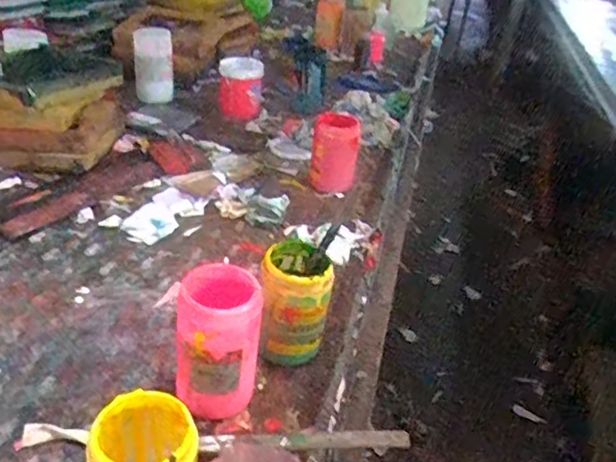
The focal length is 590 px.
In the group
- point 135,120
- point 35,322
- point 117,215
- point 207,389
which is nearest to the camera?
point 207,389

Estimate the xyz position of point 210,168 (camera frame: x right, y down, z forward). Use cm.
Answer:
(-20.8, -13.2, 124.5)

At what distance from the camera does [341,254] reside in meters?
1.032

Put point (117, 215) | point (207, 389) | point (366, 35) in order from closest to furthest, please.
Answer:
point (207, 389) < point (117, 215) < point (366, 35)

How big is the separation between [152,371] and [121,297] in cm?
16.8

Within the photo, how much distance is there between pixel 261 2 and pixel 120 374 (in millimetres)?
2188

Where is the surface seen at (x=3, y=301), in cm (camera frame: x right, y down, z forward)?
(-44.3, 10.2, 85.3)

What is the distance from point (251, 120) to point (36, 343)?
87.5cm

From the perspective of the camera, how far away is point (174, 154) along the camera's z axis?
1.242 meters

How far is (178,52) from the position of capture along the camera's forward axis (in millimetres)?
1803

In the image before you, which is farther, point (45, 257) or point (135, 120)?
point (135, 120)

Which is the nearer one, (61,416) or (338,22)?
(61,416)

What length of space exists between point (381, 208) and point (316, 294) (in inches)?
20.65

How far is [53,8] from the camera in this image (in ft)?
5.512

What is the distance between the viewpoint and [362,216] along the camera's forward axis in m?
1.198

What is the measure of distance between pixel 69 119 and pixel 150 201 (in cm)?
25.4

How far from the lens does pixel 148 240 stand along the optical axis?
1029 mm

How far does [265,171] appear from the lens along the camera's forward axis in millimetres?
1305

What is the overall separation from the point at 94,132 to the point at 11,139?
0.527 feet

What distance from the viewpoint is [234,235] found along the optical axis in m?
1.071

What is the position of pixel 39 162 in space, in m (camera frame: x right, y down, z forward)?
(-0.547, -0.140, 1.196)

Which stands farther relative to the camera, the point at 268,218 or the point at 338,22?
the point at 338,22

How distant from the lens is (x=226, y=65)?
1592 millimetres
